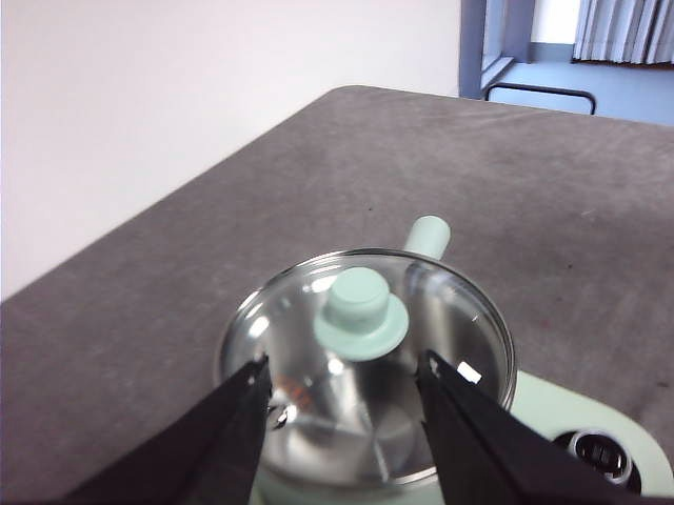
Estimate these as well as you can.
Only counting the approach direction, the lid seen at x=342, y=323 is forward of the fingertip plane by 10 cm.
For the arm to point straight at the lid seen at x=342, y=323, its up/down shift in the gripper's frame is 4 cm down.
